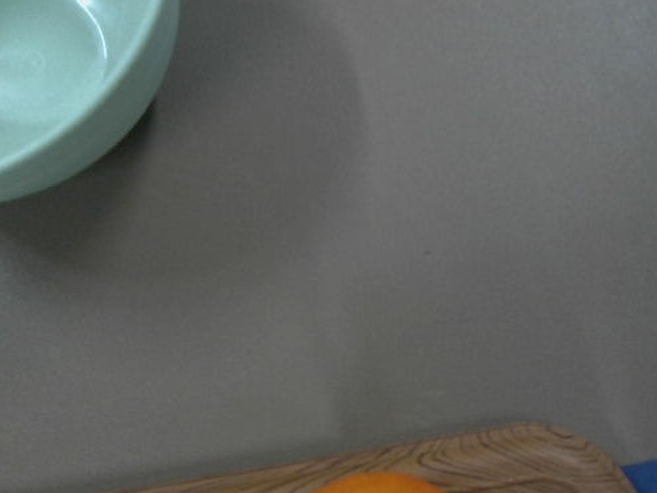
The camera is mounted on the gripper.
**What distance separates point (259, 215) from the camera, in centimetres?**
Maybe 20.9 centimetres.

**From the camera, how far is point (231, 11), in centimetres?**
About 22.9 centimetres.

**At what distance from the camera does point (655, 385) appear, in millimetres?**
Estimated at 185 millimetres.

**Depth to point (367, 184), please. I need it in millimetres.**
It's roughly 209 millimetres from the lens.

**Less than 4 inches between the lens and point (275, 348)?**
No.

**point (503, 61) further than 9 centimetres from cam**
Yes.

